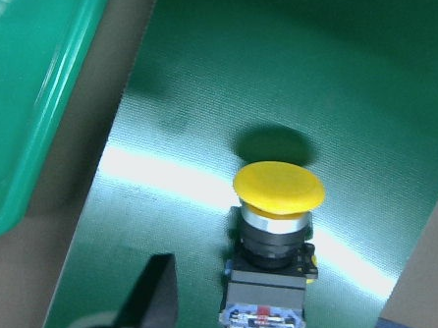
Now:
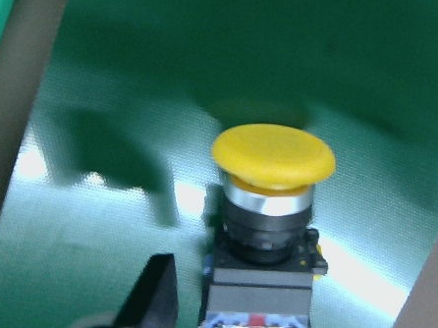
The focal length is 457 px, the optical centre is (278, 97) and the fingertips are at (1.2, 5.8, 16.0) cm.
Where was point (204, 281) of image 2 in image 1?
[225, 279]
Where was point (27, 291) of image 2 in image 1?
[94, 281]
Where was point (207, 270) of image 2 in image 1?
[227, 271]
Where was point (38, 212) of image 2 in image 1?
[105, 223]
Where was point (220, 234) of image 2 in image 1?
[238, 244]
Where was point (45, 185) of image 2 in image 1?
[111, 203]
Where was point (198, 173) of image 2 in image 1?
[224, 196]
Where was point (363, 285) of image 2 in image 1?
[358, 274]
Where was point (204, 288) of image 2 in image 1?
[225, 284]
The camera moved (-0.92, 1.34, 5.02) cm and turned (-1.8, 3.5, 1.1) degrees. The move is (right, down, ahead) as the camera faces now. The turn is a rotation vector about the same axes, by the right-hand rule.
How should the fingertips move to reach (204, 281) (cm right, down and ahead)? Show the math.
Match in image 1: (225, 279)
Lens distortion: small, but the point shifts too little to triangulate reliably
Estimated depth ~ 15.8 cm
Right of the camera = (x - centre x) * depth / focal length = (204 - 278) * 15.8 / 457 = -2.6 cm
Down from the camera = (y - centre y) * depth / focal length = (281 - 97) * 15.8 / 457 = 6.4 cm
From the fingertips = (right, down, depth) - fingertips = (-2.6, 6.4, 15.8) - (1.2, 5.8, 16.0) = (-3.8, 0.6, -0.2) cm
Would closing now pinch that exact spot? maybe
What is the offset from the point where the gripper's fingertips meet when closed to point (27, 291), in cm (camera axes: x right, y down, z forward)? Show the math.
Match in image 1: (94, 281)
Lens distortion: small
With the camera's turn undone = (94, 281) rotated by (1.8, -3.5, -1.1) degrees = (67, 273)
Parallax in x = 67 - 27 = 40 px
Pixels from centre = 67 - 278 = -211 px
Depth = (focal length * move right - pixels from centre * move ahead) / parallax = (457 * (-0.92) - (-211) * 5.02) / 40 = (-420.44 - (-1059.22)) / 40 = 638.78 / 40 = 16.0 cm
Right of the camera = (x - centre x) * depth / focal length = (27 - 278) * 16.0 / 457 = -8.8 cm
Down from the camera = (y - centre y) * depth / focal length = (291 - 97) * 16.0 / 457 = 6.8 cm
From the fingertips = (right, down, depth) - fingertips = (-8.8, 6.8, 16.0) - (1.2, 5.8, 16.0) = (-10.0, 1.0, 0.0) cm
Would closing now pinch that exact spot? no
